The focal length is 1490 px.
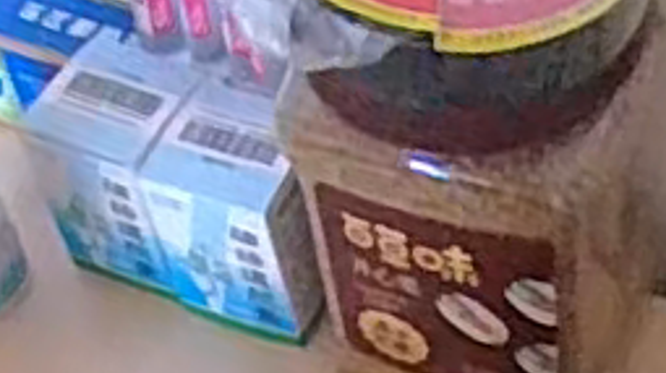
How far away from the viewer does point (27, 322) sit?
1.710 ft

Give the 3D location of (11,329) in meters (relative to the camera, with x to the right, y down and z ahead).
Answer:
(-0.108, 0.048, 0.518)

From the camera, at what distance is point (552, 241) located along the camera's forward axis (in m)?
0.39

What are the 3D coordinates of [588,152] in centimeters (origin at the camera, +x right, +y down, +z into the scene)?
(6.6, -0.9, 38.1)

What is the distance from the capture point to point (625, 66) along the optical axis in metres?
0.37

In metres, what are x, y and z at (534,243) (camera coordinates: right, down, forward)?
(0.052, 0.015, 0.388)

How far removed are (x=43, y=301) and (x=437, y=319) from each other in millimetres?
161

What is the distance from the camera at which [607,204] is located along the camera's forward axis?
408mm

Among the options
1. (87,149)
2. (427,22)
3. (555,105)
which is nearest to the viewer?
(427,22)

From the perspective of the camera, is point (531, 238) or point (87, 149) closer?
point (531, 238)

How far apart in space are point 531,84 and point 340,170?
6.5cm

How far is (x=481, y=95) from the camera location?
34.6 centimetres

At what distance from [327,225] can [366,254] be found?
0.01 metres

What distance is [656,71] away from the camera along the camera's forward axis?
0.41m

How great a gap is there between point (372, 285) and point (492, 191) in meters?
0.07

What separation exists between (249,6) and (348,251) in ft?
0.33

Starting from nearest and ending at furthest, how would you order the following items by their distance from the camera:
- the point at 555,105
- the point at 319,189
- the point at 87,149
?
the point at 555,105 → the point at 319,189 → the point at 87,149

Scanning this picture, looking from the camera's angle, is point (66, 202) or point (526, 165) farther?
point (66, 202)

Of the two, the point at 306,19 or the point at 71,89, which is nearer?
the point at 306,19

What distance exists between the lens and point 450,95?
1.135 ft

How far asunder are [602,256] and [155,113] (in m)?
0.14

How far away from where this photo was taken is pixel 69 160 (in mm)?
468

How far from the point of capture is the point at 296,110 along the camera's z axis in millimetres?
394
